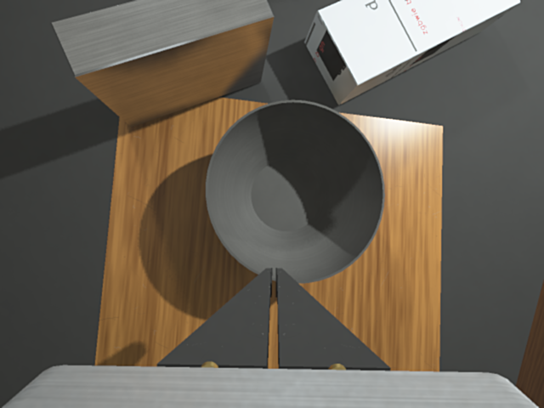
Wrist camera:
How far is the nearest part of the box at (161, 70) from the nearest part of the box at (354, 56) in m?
0.061 m
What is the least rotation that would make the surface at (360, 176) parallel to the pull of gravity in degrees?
29 degrees
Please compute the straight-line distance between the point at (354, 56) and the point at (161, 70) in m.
0.165 m
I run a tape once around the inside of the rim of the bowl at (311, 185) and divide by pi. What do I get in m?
0.142 m
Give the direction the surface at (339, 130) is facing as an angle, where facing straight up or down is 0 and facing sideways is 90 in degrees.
70 degrees
